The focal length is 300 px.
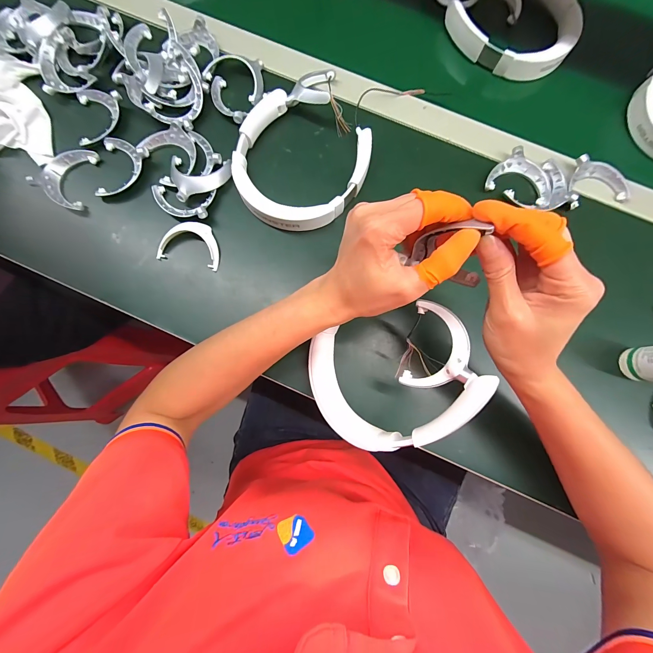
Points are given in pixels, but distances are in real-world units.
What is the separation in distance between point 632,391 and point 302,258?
40.7cm

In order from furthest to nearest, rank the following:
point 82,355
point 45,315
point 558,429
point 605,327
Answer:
point 82,355 > point 45,315 > point 605,327 > point 558,429

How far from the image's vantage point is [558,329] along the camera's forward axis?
0.18 m

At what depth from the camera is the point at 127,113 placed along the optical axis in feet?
1.21

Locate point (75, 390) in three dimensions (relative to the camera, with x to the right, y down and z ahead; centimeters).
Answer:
(-86.1, 21.9, 101.2)

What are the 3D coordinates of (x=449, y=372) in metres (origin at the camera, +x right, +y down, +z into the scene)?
(0.093, 0.035, 0.223)

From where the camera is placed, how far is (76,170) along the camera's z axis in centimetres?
35.4

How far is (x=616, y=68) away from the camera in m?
0.38

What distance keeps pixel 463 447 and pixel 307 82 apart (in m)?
0.46

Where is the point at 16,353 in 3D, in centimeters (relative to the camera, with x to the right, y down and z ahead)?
(-50.9, 4.5, 48.4)

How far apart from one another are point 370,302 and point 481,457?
22.4 centimetres

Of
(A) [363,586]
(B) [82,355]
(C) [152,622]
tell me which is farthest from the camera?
(B) [82,355]

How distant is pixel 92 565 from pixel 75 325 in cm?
57.1

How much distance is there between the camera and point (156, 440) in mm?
233

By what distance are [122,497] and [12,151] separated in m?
0.45

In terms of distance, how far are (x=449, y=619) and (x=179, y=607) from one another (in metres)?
0.17

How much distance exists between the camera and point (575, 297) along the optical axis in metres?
0.17

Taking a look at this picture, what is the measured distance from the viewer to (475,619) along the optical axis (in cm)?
19.1

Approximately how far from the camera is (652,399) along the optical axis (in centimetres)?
31.6

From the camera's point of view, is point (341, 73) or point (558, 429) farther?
point (341, 73)

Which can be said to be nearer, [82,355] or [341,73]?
[341,73]

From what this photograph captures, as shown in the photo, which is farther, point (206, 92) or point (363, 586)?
point (206, 92)

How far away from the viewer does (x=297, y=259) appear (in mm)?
397
